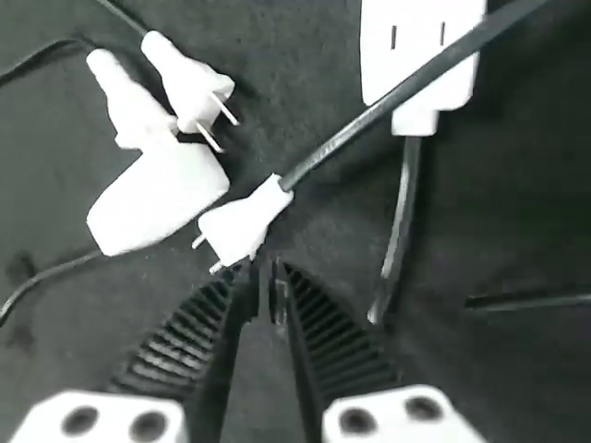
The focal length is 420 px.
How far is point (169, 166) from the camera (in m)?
0.145
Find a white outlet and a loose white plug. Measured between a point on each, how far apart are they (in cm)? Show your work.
White outlet: at (422, 44), depth ~ 11.0 cm
Loose white plug: at (242, 226), depth ~ 14.4 cm
Offset in the image plane ~ 7.0 cm
Depth offset = 14.4 - 11.0 = 3.4 cm
Straight-line distance = sqrt(offset in the image plane**2 + depth offset**2) = sqrt(7.0**2 + 3.4**2) = 7.8 cm
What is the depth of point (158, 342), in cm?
9.4
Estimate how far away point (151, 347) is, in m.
0.093
